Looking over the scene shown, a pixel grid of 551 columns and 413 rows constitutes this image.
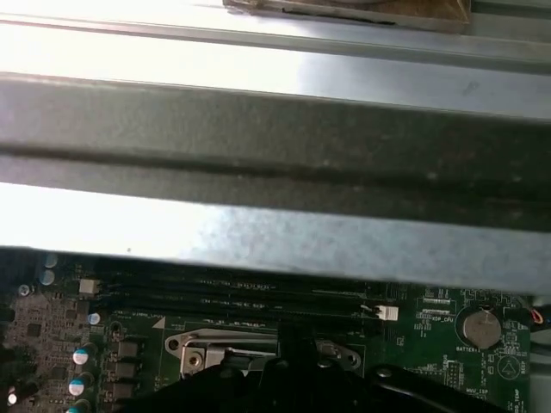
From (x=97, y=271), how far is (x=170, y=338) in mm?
51

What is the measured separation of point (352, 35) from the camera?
22.2 centimetres

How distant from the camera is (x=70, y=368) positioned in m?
0.177

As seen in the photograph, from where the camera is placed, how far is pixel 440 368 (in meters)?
0.180

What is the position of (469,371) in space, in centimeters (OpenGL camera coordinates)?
(10.4, -8.6, -18.0)

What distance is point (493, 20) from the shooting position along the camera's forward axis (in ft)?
0.737

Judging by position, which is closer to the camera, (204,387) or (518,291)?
(518,291)

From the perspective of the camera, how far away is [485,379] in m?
0.180

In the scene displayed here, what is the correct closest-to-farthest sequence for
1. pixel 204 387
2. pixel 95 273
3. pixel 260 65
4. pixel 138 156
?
pixel 138 156 < pixel 204 387 < pixel 95 273 < pixel 260 65

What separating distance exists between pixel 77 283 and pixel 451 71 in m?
0.260

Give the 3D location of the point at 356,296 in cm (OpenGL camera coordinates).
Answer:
(4.4, -4.6, -18.2)

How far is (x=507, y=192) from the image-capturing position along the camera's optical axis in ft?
0.120

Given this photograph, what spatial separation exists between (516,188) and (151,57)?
0.760ft

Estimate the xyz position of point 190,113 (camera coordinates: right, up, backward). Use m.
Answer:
(-0.009, 0.010, -0.036)

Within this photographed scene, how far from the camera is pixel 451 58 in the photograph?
22.2cm

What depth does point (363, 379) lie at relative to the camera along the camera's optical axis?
107mm

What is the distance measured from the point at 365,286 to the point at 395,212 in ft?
0.502

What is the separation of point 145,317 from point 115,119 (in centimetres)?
16.7

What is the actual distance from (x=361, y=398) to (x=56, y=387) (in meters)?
0.166

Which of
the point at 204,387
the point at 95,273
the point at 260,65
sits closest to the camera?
the point at 204,387

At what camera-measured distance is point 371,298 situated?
0.584ft

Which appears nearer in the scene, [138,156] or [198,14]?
[138,156]

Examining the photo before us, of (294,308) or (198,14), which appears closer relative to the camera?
(294,308)
